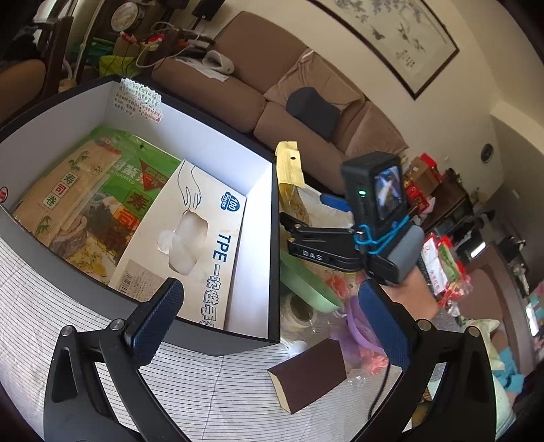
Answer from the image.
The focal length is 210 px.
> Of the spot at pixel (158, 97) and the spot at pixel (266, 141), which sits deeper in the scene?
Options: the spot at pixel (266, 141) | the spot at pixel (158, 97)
the spot at pixel (266, 141)
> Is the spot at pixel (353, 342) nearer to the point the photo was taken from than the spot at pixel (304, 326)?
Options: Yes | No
No
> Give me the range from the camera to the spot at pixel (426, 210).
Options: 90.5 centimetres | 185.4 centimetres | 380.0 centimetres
185.4 centimetres
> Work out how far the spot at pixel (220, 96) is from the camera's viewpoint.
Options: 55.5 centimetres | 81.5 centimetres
81.5 centimetres
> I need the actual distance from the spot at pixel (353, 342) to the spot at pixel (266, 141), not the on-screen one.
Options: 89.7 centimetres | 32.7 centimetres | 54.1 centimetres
89.7 centimetres
